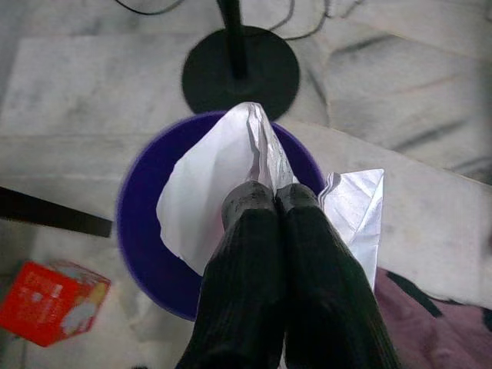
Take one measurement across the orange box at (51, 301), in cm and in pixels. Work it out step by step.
Real size ≈ 15.5 cm
Edges: (34, 341), (70, 262)
Size in pixels = √((70 - 34)² + (341 - 262)²) = 87 px
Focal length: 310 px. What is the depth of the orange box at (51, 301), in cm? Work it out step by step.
Distance = focal length · real size / size in pixels = 310 · 15.5 / 87 = 55.2 cm
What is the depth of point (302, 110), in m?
0.727
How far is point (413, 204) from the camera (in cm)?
66.4
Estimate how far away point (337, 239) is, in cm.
6.6
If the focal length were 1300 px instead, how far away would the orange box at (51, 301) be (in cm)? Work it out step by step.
Distance = focal length · real size / size in pixels = 1300 · 15.5 / 87 = 231.6 cm
